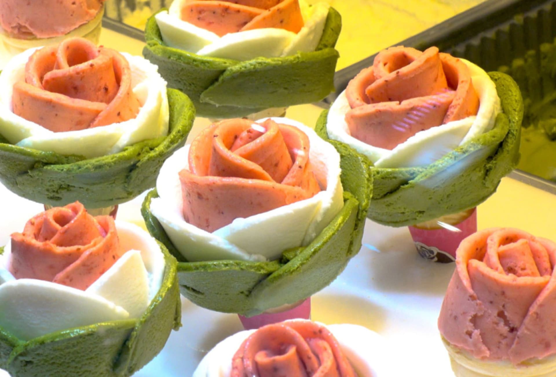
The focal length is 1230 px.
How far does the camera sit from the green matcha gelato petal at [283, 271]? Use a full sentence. The green matcha gelato petal at [283, 271] has a depth from the camera of 493 mm.
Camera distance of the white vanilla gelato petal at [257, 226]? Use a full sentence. The z-distance from the camera to the white vanilla gelato petal at [257, 226] is 488 mm.
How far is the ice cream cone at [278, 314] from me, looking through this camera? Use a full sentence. The ice cream cone at [278, 314] appears at a camera distance of 546 mm.
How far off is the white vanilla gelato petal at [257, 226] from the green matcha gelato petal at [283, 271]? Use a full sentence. Between the green matcha gelato petal at [283, 271] and the white vanilla gelato petal at [257, 226], the distance is 21 mm.
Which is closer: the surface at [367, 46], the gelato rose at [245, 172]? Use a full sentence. Checking the surface at [367, 46] against the gelato rose at [245, 172], the one with less depth is the gelato rose at [245, 172].
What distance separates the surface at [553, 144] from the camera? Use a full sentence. Seen from the camera, the surface at [553, 144] lies at a depth of 622 mm.
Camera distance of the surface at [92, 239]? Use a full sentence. The surface at [92, 239] is at a depth of 475 mm.
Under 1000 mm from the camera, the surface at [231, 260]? yep
